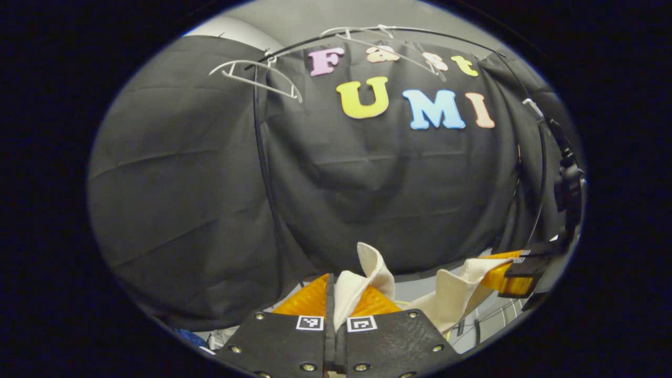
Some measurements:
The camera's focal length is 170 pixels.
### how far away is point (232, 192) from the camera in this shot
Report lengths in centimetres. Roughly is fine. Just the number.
80

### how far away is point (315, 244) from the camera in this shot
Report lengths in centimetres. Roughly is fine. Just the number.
111

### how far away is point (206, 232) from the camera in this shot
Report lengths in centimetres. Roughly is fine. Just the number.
62

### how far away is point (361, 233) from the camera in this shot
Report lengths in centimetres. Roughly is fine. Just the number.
103

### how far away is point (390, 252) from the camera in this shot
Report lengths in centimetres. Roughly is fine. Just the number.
103

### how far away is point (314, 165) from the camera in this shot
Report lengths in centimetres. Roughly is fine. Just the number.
99

